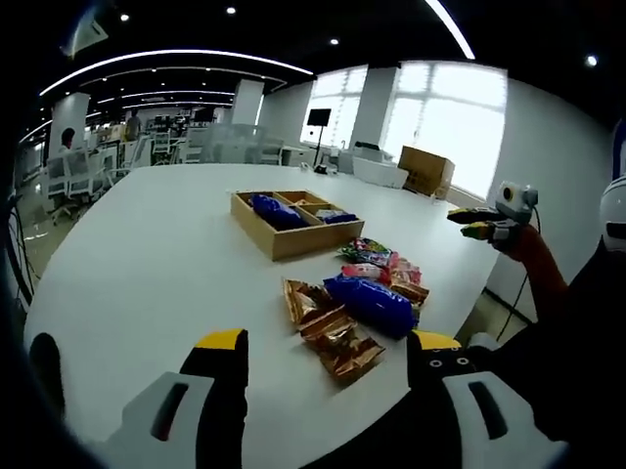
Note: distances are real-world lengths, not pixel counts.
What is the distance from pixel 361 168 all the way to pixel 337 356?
1.39 m

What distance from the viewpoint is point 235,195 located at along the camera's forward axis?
15.28 inches

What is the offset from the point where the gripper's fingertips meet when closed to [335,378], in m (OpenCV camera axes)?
(0.013, 0.074, 0.026)

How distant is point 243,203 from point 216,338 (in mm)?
312

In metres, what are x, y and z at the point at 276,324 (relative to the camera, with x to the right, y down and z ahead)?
(-0.050, 0.090, 0.193)

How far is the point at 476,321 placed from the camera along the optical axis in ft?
4.35

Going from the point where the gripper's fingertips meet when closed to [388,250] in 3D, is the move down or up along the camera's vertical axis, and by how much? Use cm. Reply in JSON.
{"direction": "up", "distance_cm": 2.7}

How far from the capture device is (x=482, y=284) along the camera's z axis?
359mm

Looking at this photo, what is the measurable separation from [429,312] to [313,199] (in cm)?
36.6

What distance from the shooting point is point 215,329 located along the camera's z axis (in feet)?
0.54

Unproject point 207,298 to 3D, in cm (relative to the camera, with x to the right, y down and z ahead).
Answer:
(-13.1, 6.9, 19.6)

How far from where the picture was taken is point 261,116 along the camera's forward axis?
580.9 centimetres

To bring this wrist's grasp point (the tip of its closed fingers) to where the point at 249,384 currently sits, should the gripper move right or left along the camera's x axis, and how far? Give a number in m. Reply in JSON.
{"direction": "left", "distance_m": 0.058}

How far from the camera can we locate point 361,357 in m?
0.16

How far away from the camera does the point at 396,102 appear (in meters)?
2.43

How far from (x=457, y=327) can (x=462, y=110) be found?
8.809 feet

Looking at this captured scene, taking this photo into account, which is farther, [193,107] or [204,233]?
[193,107]

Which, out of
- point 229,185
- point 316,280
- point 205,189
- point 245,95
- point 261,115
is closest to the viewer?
point 316,280

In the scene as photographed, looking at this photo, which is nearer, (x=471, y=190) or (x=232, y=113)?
(x=471, y=190)

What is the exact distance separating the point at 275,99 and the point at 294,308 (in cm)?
668.7

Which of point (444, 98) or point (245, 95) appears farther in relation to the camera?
point (245, 95)

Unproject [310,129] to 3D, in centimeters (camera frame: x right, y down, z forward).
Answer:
(-30.4, -232.5, 398.9)

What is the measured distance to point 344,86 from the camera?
3.16 m

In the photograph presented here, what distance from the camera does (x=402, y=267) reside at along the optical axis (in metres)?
0.32

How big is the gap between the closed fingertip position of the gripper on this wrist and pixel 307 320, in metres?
0.07

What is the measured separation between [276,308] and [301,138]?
4692 mm

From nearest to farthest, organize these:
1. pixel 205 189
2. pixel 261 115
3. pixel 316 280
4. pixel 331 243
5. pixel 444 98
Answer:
pixel 316 280, pixel 331 243, pixel 205 189, pixel 444 98, pixel 261 115
